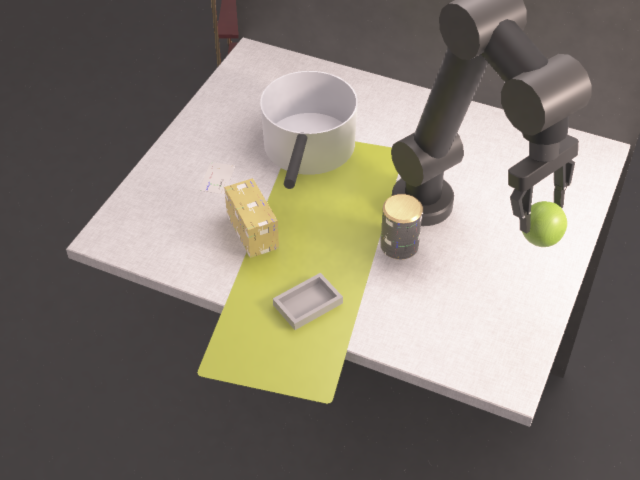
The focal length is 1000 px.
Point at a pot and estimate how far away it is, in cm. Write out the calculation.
Pixel: (308, 113)
Edge pixels: (288, 74), (331, 169)
Size in pixels = √((331 − 288)² + (169 − 74)²) = 104 px
Actual size ≈ 23.0 cm
Depth = focal length × actual size / size in pixels = 1000 × 23.0 / 104 = 221.2 cm
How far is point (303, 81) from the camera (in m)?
2.134
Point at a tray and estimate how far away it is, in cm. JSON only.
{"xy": [307, 301], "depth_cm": 184.1}
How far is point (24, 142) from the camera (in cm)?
342.5
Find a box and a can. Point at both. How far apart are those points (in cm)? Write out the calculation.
Box: pixel (251, 217), depth ≈ 187.9 cm
Can: pixel (401, 226), depth ≈ 184.0 cm
Gap across the image ≈ 27.9 cm
Depth gap = 187.9 − 184.0 = 3.9 cm
Straight-line distance = √(gap across the image² + depth gap²) = √(27.9² + 3.9²) = 28.2 cm
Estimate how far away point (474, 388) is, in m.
1.715
